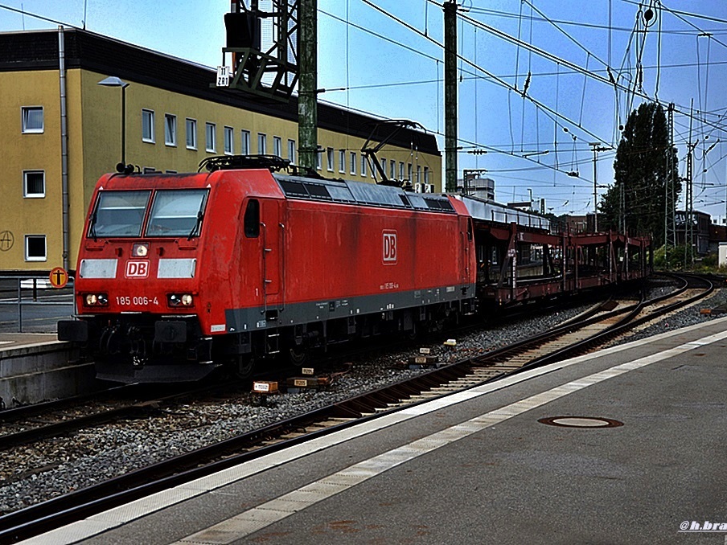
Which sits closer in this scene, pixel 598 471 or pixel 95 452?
pixel 598 471

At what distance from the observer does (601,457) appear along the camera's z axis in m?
8.20

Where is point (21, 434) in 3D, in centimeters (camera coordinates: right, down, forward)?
(-374, 177, 1059)

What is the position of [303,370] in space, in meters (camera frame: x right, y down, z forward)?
(-0.93, 1.53, 15.13)

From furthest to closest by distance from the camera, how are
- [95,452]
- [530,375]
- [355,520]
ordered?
1. [530,375]
2. [95,452]
3. [355,520]

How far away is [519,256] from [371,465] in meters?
22.1

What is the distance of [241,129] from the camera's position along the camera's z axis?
46.8 metres

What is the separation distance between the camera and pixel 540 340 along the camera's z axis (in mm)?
20588

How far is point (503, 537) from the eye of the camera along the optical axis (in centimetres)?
597

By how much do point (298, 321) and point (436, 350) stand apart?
534cm

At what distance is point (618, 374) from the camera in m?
13.5

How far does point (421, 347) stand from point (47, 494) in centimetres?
1239

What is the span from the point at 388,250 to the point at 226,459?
32.8ft

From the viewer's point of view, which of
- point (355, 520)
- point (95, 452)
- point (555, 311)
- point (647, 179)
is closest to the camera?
point (355, 520)

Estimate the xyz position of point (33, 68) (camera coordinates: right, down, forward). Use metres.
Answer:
(-12.62, -7.80, 37.09)

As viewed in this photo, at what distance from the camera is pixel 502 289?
1038 inches

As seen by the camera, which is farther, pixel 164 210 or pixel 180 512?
pixel 164 210

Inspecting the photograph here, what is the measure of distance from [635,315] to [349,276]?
13.8 metres

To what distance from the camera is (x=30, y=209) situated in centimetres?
3796

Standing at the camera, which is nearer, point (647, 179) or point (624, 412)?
point (624, 412)

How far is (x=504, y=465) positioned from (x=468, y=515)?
1519 millimetres

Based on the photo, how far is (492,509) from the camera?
6588mm

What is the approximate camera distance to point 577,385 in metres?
12.5
